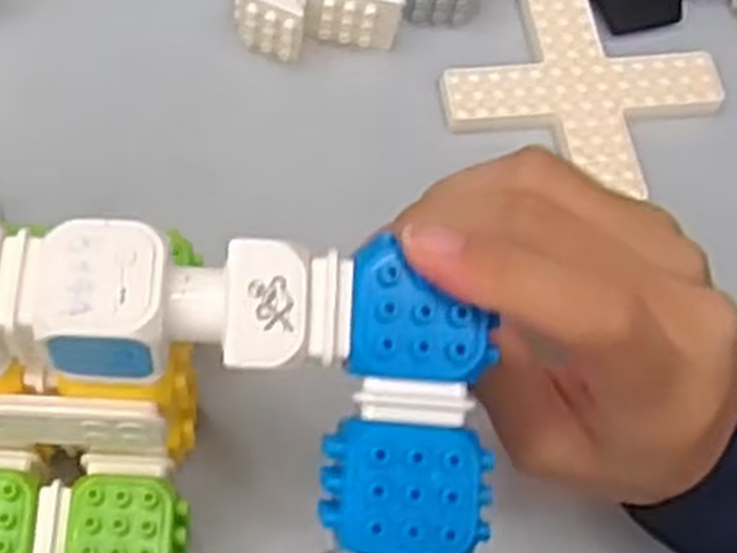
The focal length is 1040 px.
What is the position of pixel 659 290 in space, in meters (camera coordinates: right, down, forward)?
(0.066, 0.003, 0.261)

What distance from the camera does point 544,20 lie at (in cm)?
43.0

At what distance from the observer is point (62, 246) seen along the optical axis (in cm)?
23.6

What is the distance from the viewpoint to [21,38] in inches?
15.97

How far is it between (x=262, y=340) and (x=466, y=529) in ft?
0.198

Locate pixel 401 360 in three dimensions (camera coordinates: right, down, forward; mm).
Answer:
(6, 19, 242)

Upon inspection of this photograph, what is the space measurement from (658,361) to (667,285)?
0.101ft

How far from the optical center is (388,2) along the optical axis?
1.318 feet

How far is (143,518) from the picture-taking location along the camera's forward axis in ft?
0.948

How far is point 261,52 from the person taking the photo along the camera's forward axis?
1.343ft

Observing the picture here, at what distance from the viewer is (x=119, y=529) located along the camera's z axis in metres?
0.287

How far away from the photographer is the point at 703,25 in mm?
448

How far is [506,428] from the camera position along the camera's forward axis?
0.290 m

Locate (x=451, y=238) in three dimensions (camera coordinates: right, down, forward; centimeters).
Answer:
(1.7, -0.8, 23.4)
